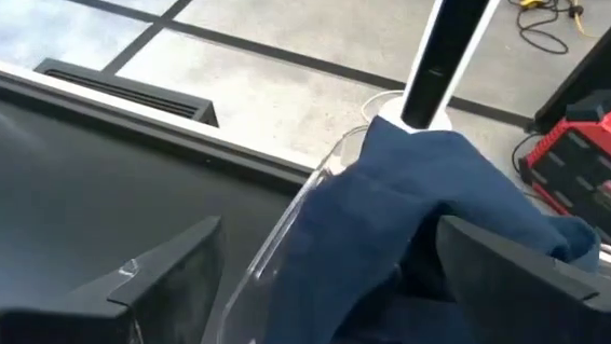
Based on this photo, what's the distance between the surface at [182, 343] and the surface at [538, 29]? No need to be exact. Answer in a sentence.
The Euclidean distance from the surface at [182, 343] to the surface at [538, 29] measures 8 ft.
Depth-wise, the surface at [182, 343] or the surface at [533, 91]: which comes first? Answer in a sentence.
Out of the surface at [182, 343] and the surface at [533, 91], closest to the camera is the surface at [182, 343].
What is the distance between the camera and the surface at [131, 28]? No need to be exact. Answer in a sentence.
From the lens, the surface at [131, 28] is about 6 ft away.
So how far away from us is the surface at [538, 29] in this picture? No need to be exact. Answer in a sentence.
The surface at [538, 29] has a depth from the camera of 6 ft.
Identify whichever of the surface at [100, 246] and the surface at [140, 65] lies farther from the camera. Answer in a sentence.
Of the surface at [100, 246] and the surface at [140, 65], the more remote from the camera is the surface at [140, 65].
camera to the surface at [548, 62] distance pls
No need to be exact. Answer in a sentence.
The picture puts the surface at [548, 62] at a depth of 6 ft.
